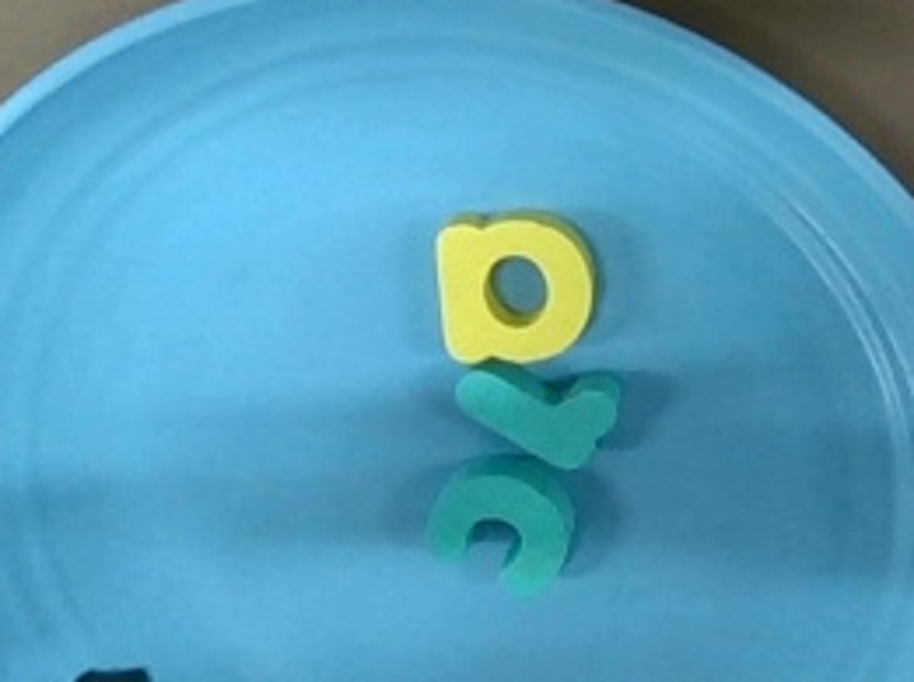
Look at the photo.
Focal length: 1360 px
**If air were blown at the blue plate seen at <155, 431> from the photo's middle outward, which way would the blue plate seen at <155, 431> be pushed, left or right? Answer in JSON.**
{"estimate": "left"}

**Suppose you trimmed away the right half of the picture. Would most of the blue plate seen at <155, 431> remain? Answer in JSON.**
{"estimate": "yes"}

